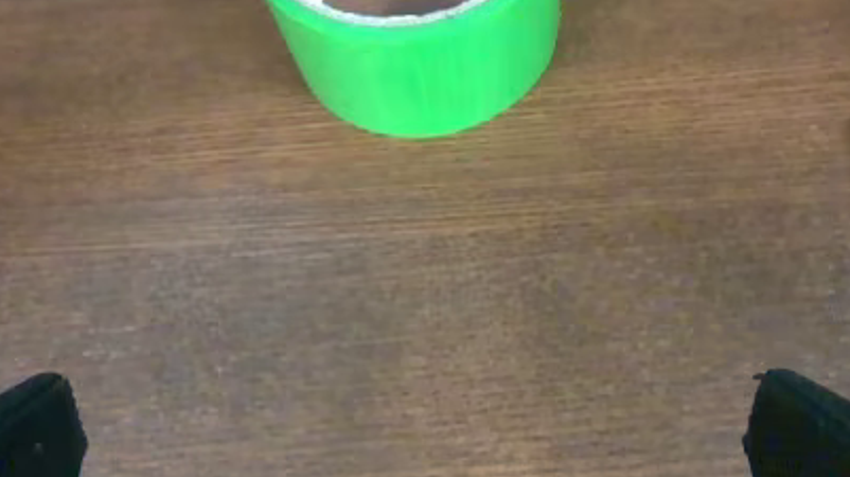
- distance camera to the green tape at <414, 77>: 18.4 cm
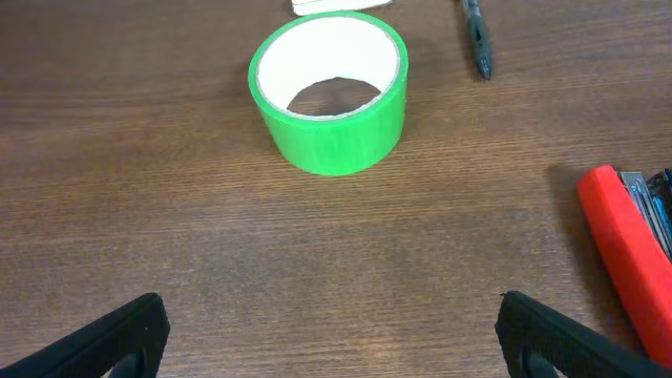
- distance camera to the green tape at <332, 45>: 22.3 cm
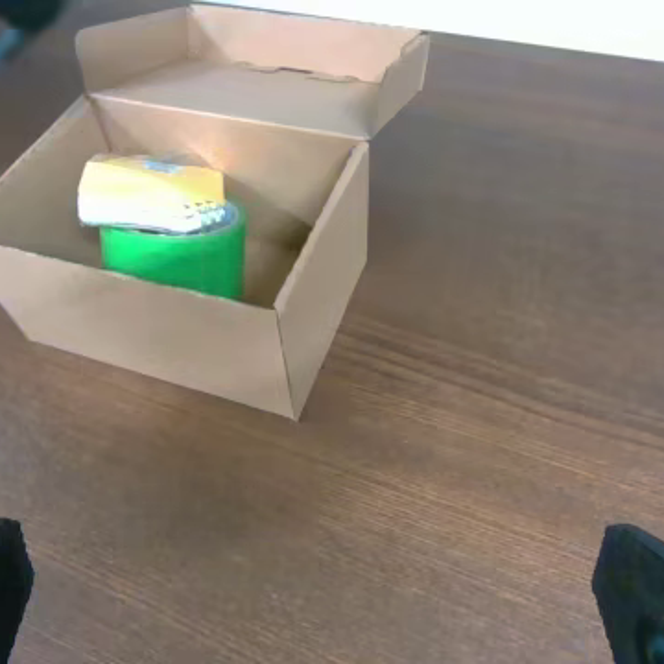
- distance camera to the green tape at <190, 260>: 34.5 cm
